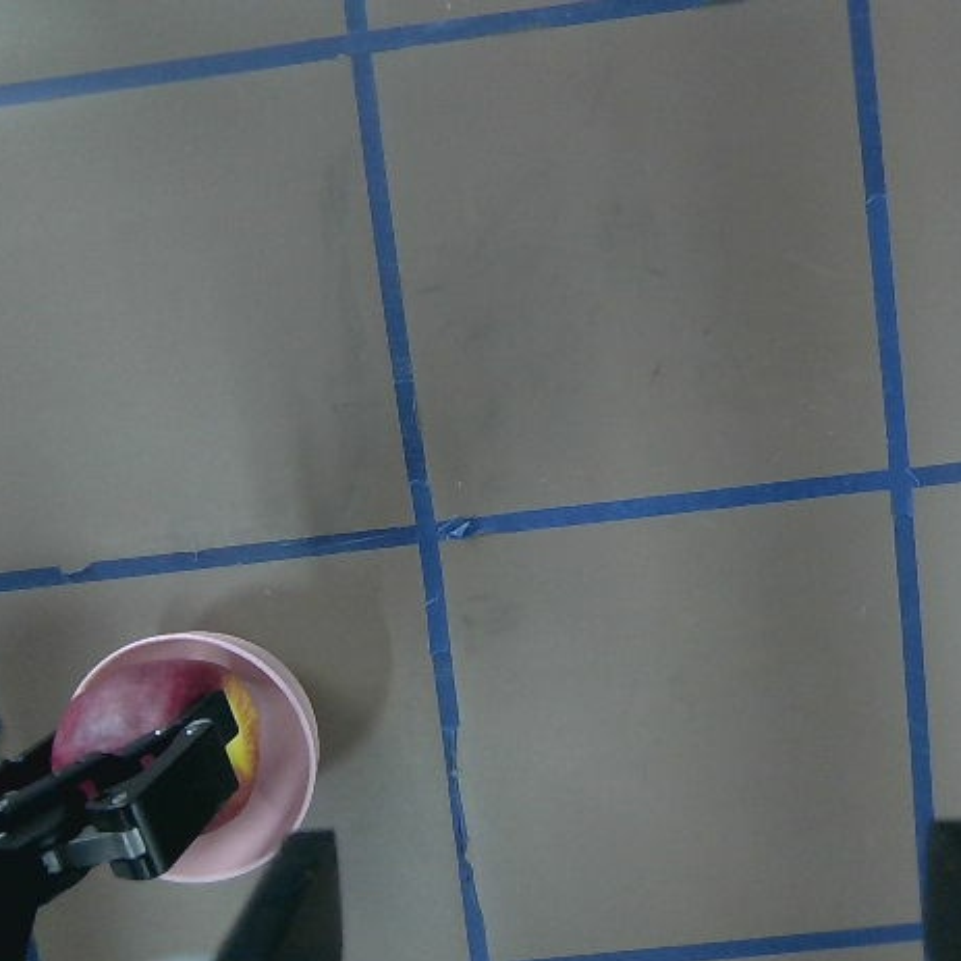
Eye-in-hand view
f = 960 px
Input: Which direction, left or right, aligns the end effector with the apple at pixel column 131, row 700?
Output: Left.
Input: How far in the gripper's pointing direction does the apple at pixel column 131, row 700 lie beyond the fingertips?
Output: 254 mm.
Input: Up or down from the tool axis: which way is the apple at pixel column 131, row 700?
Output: Down.
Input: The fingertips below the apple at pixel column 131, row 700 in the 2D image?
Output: Yes.
